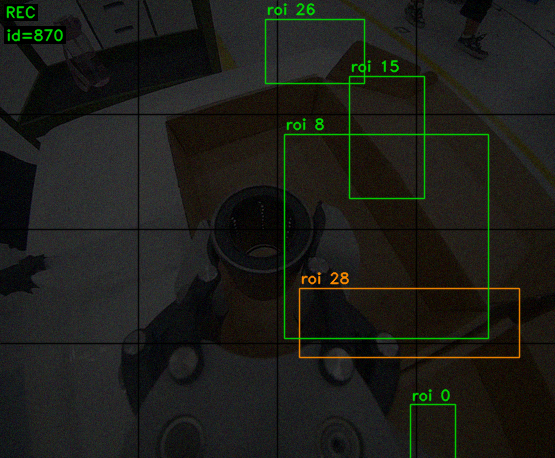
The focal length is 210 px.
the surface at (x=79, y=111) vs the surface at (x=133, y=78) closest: surface at (x=79, y=111)
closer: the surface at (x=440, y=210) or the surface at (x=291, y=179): surface at (x=440, y=210)
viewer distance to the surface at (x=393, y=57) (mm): 275
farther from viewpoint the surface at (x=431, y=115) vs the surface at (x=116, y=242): surface at (x=431, y=115)
